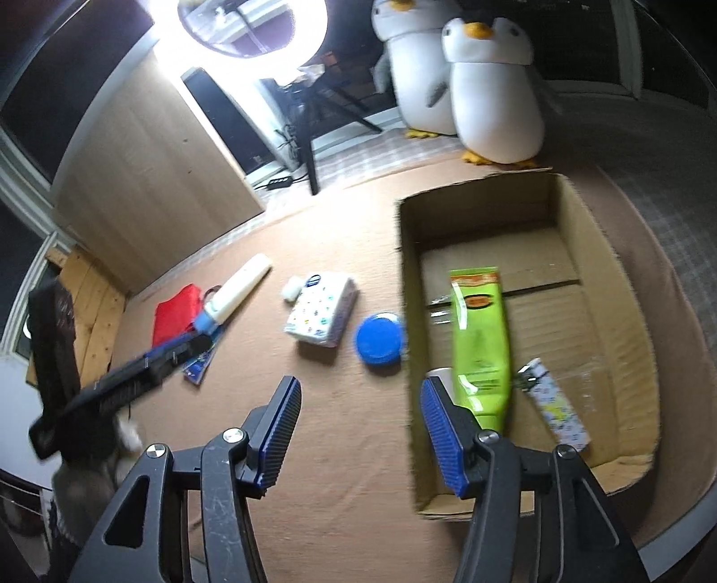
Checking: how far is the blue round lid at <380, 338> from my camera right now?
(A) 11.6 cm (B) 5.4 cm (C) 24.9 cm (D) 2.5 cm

C

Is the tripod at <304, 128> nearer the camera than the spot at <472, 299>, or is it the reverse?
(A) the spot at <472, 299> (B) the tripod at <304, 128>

A

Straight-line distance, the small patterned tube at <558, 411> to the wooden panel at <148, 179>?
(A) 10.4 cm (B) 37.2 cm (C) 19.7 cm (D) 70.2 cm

D

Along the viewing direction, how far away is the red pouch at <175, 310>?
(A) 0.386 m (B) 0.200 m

A

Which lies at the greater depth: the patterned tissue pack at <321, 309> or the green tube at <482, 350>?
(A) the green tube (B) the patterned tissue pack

B

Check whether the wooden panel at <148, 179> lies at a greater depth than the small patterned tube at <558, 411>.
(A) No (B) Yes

B

